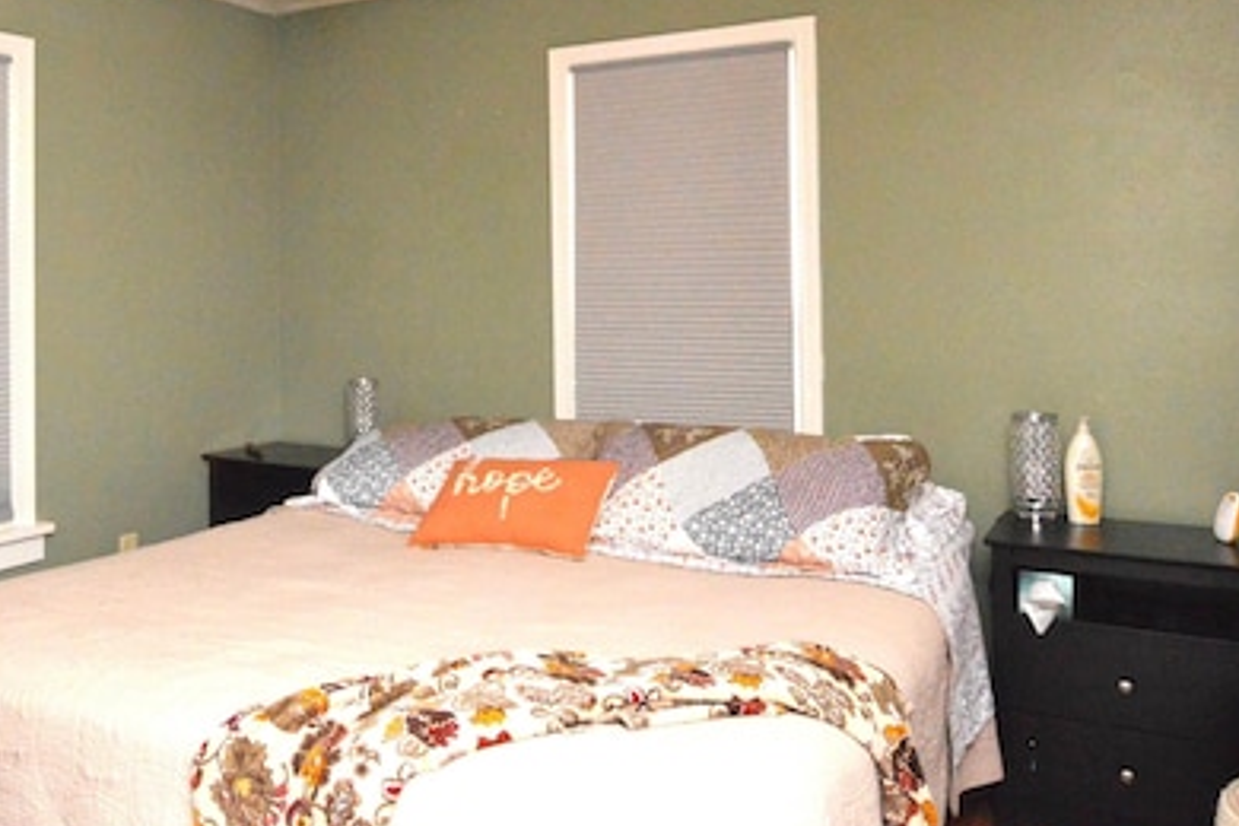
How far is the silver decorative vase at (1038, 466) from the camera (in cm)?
343.0
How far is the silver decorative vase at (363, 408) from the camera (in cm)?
459.8
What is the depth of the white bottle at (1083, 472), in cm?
333.0
